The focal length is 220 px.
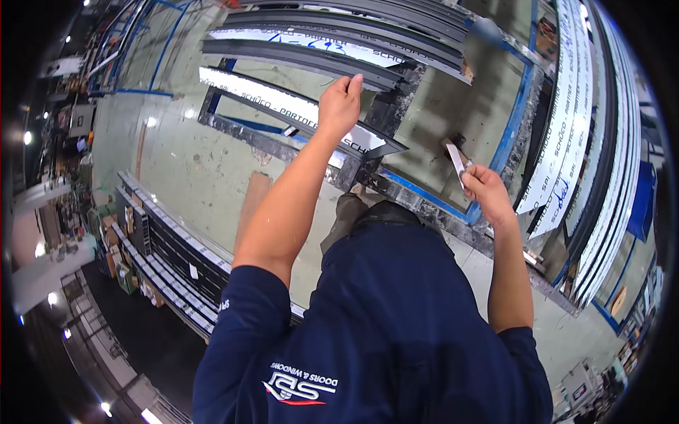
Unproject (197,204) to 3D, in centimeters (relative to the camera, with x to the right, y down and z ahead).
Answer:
(-133.1, -11.1, 175.0)

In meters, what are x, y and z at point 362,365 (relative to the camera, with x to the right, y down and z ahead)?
(0.022, 0.134, 0.161)

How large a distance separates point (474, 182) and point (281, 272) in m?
0.379

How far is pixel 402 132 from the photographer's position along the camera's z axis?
1.218 m

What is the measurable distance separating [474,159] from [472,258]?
68.8 centimetres

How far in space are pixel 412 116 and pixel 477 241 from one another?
97.1 centimetres

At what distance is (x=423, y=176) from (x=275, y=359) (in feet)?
4.297

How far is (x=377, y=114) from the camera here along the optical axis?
496mm

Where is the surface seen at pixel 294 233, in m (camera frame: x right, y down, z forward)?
(-0.065, 0.026, 0.323)

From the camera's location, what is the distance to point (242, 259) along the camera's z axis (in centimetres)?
28.9

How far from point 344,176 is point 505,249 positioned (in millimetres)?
416

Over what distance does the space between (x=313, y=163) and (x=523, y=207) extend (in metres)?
0.515

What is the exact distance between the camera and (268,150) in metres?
0.589

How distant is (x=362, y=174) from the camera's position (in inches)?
21.21

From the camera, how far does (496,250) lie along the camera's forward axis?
34.9 cm

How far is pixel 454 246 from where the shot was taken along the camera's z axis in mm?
1319

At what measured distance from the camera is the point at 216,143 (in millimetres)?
1579

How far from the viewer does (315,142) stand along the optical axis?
0.335m
